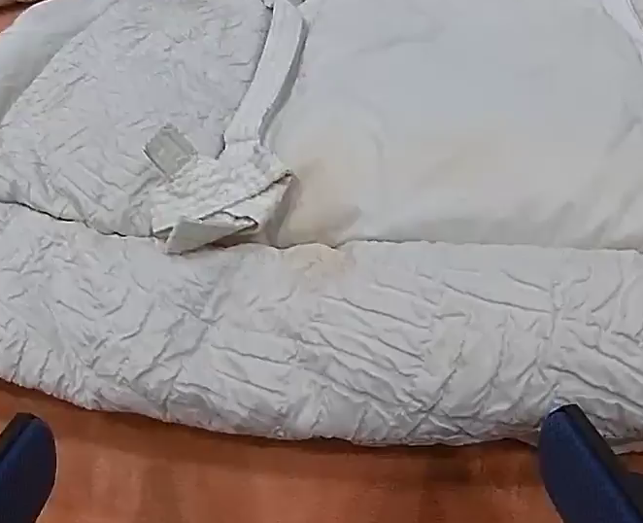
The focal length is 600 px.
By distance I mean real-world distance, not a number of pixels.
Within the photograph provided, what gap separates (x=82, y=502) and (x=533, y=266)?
0.12 m

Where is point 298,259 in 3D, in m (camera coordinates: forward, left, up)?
(0.144, 0.005, 0.001)

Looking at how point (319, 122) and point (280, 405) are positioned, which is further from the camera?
point (319, 122)

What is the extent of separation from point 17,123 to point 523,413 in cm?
18.8

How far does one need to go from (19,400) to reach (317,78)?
13.5 cm

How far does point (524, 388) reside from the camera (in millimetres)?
114

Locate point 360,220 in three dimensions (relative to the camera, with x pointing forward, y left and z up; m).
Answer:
(0.147, -0.010, 0.010)

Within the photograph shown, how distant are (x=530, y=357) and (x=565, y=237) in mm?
34

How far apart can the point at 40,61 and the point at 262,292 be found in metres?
0.16

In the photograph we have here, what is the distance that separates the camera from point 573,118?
0.508 feet

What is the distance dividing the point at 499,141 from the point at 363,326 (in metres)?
0.06

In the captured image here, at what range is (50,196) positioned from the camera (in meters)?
0.17

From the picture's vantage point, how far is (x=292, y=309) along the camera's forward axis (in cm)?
13.4

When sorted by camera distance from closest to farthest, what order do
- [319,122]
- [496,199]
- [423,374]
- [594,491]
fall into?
[594,491] < [423,374] < [496,199] < [319,122]

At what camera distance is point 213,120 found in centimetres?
18.4

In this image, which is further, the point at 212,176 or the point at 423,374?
the point at 212,176

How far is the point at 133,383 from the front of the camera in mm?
131

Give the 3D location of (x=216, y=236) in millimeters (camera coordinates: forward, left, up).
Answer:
(150, 26, 6)

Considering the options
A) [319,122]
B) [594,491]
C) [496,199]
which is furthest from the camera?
[319,122]

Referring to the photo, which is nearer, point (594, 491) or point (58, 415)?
point (594, 491)

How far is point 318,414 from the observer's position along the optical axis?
0.12 metres

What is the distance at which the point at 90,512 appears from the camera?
135 mm

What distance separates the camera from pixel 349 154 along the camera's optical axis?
15.7 cm
